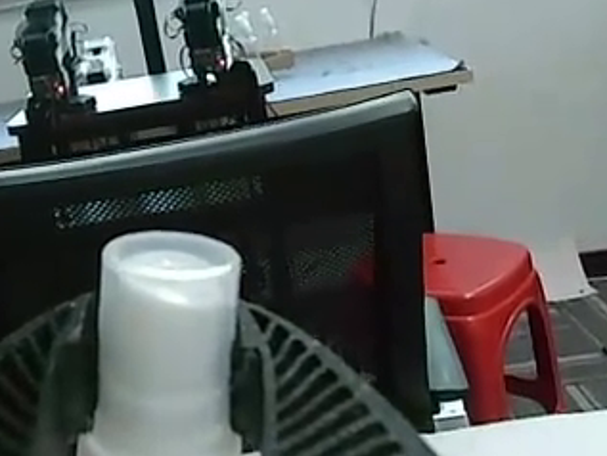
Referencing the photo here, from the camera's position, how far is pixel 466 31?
2.084 meters

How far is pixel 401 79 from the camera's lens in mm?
1569

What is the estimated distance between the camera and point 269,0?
202.5 cm

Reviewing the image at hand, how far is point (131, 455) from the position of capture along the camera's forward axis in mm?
123

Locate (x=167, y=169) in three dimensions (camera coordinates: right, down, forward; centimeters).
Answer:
(-8.8, -3.8, 55.2)

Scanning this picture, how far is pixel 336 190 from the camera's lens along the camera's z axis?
58.5 cm

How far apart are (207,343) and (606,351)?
6.410ft

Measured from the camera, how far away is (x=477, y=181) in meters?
2.209

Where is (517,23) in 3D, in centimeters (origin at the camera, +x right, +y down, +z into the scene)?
(50.1, -48.1, 208.2)

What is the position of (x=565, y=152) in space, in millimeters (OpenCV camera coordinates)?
(633, -186, 2180)

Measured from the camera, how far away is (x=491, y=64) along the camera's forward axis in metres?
2.109

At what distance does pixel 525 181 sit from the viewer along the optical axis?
2.206 metres

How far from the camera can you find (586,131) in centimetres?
216.6
